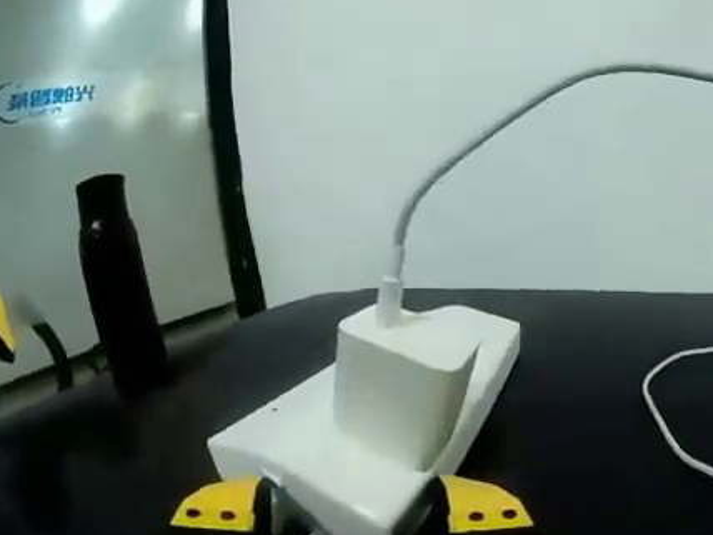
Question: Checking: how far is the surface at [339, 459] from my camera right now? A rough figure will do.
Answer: Around 11 centimetres.

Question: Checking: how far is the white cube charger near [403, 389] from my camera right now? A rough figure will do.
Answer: Around 10 centimetres.

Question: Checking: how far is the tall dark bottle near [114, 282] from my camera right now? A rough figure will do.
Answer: Around 27 centimetres.

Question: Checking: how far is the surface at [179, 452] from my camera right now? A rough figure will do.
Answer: Around 18 centimetres.

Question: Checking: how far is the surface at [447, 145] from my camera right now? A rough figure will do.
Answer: Around 49 centimetres.

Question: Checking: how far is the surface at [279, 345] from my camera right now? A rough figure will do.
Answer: Around 37 centimetres.

